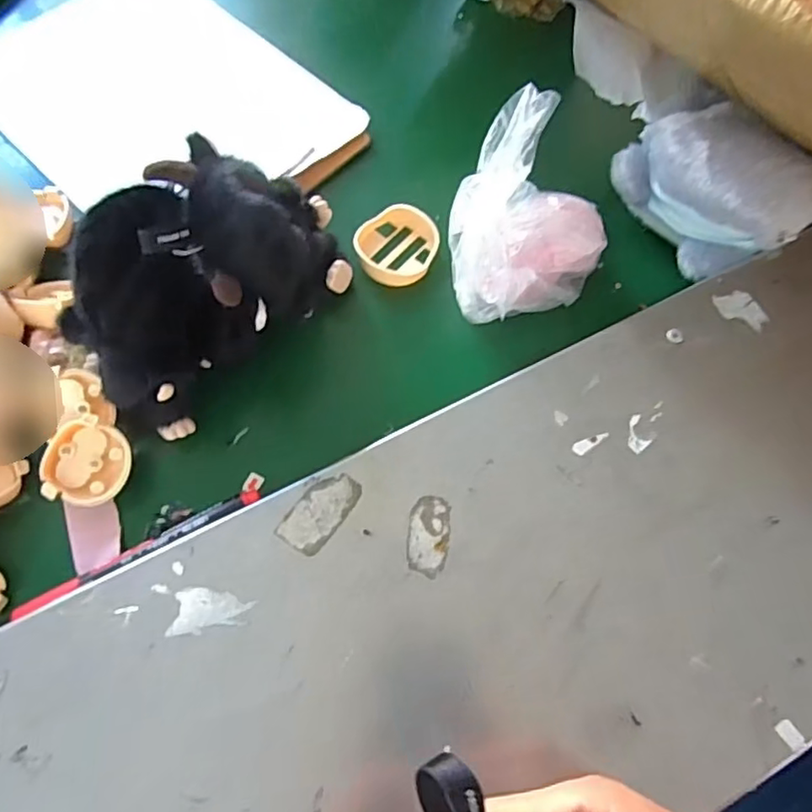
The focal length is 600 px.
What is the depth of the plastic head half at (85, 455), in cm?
35.9
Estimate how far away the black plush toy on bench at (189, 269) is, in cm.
35.6
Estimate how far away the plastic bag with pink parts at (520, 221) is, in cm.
39.8
